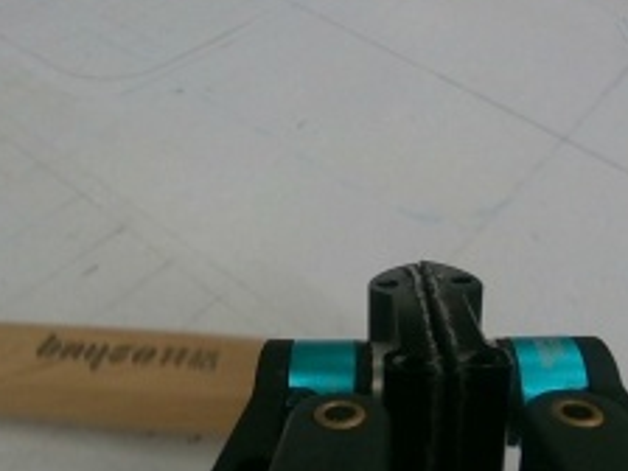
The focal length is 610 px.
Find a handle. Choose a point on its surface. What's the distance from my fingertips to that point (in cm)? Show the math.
Where the fingertips would meet: pixel (404, 329), depth ~ 11.2 cm
Handle: pixel (68, 365), depth ~ 12.7 cm
Forward = object depth - fingertip depth = 12.7 - 11.2 = 1.5 cm
Right of the fingertips ~ -6.9 cm
Down from the fingertips ~ 0.9 cm
Distance = sqrt(forward**2 + right**2 + down**2) = sqrt(1.5**2 + (-6.9)**2 + 0.9**2) = 7.1 cm
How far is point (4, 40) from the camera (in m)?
0.227
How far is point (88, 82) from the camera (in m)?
0.216
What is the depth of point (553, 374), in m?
0.077
